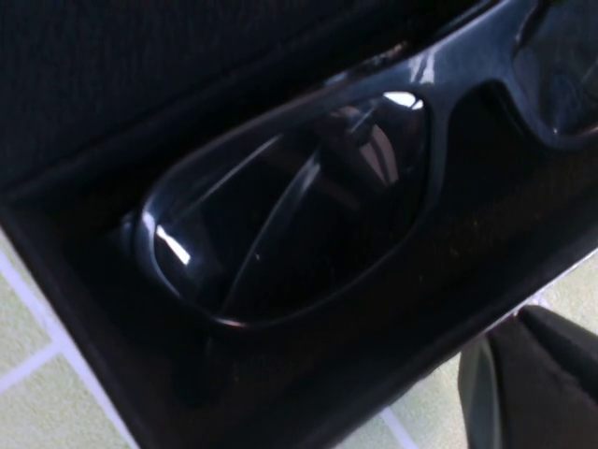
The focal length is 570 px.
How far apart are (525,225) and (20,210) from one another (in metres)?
0.086

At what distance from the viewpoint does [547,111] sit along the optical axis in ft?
0.346

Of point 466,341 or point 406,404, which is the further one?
point 406,404

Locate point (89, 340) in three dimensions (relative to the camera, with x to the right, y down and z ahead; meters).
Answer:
(-0.032, 0.016, 0.088)

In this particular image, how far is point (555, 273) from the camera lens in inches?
4.09

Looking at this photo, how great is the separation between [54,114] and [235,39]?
0.101 ft

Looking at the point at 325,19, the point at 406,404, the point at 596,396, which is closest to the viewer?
the point at 596,396

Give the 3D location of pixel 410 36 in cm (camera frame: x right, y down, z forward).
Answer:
(2.0, -3.5, 10.1)

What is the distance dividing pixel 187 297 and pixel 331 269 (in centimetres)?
2.5

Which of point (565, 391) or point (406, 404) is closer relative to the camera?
point (565, 391)

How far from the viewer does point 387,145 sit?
0.317ft

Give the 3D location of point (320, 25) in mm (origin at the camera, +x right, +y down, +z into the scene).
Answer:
(4, -36, 97)

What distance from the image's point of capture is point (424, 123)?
0.098 m

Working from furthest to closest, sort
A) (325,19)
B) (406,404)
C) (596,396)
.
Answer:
(406,404) > (325,19) > (596,396)

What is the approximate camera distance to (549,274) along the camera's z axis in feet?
0.340

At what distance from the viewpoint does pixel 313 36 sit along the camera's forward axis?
98 mm

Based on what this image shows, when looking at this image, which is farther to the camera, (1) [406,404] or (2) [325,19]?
(1) [406,404]

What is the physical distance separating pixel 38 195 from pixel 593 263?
0.130m

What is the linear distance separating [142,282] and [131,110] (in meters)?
0.028

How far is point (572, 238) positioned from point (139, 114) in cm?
8.0

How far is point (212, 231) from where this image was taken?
0.093m

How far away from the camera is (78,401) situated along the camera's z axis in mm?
120

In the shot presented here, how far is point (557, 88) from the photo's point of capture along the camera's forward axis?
106 millimetres
